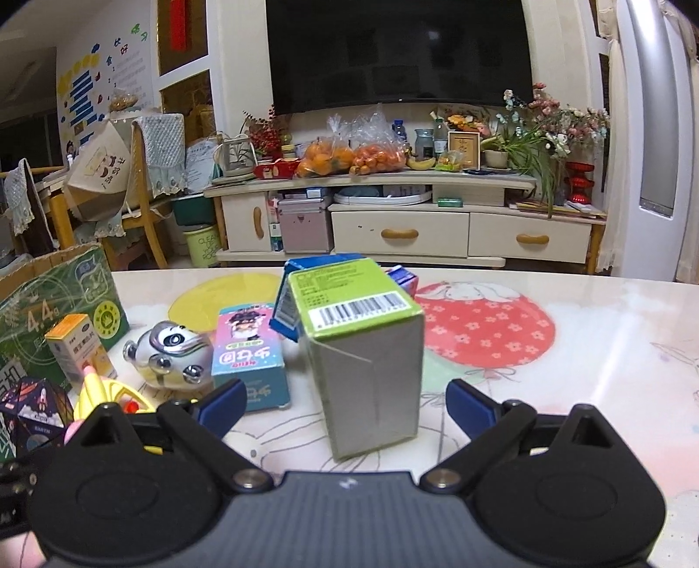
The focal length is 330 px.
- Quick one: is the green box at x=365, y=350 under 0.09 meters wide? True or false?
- true
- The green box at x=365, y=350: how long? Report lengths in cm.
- I make the green box at x=365, y=350 about 10.0 centimeters.
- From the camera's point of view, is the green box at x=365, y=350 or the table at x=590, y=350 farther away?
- The table, I'd say.
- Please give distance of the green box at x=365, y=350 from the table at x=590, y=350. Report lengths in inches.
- It's about 7.8 inches.
